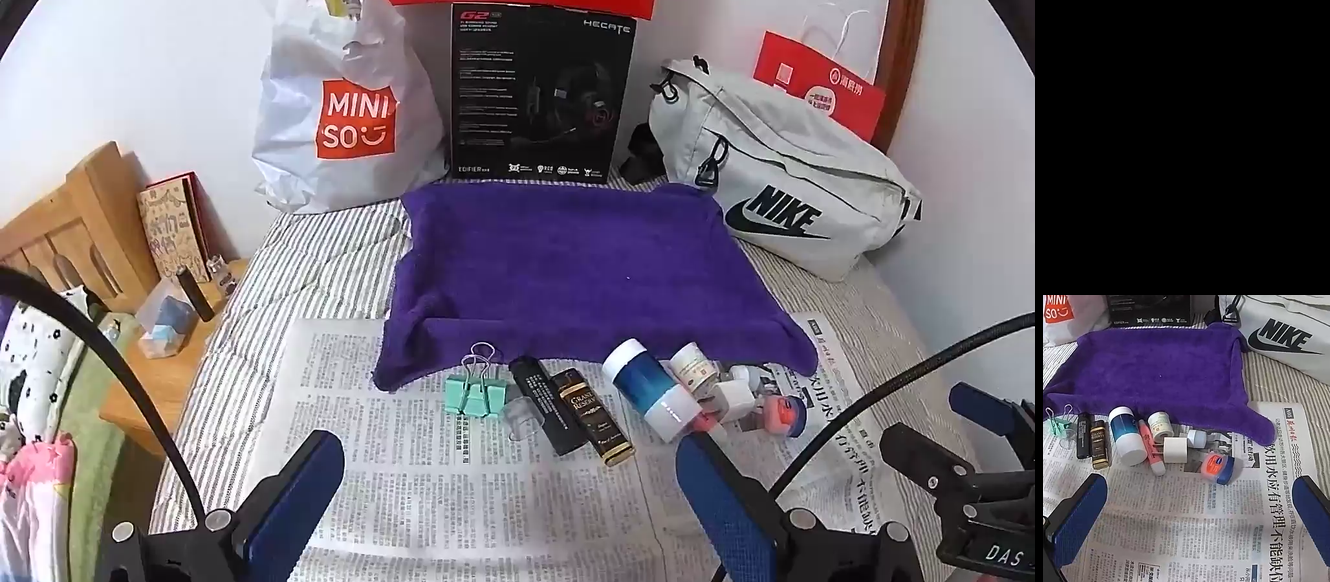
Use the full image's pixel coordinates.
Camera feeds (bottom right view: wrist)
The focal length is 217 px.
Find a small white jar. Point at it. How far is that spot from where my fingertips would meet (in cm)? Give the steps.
Where the fingertips would meet: pixel (1202, 473), depth ≈ 12.9 cm
Small white jar: pixel (1159, 423), depth ≈ 27.5 cm
Ahead = object depth - fingertip depth = 27.5 - 12.9 = 14.6 cm
Right of the fingertips ≈ -5.4 cm
Down from the fingertips ≈ -2.3 cm
Distance = √(ahead² + right² + down²) = √(14.6² + (-5.4)² + (-2.3)²) = 15.7 cm
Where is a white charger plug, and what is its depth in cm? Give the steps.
Position in the image: (1175, 449)
Opposite edges: (1171, 437), (1171, 463)
Size in pixels = 463 - 437 = 26 px
Physical size ≈ 3.2 cm
Depth = focal length × physical size / size in pixels = 217 × 3.2 / 26 = 26.7 cm
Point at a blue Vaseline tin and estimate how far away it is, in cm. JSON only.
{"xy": [1218, 467], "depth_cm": 24.4}
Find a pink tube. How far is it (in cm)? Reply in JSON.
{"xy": [1150, 447], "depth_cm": 27.2}
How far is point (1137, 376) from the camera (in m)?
0.371
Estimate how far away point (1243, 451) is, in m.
0.279
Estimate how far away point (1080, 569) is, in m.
0.170
